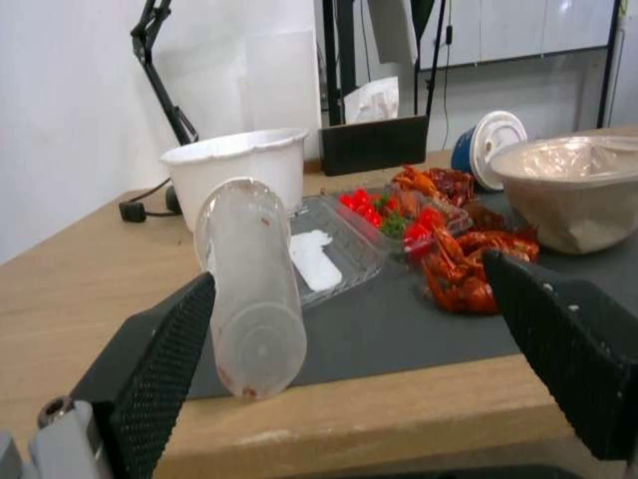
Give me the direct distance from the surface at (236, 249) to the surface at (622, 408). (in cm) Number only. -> 20.2
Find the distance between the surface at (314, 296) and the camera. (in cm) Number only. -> 29.2
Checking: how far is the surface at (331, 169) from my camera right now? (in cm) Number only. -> 70.6
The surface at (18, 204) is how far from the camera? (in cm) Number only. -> 79.1
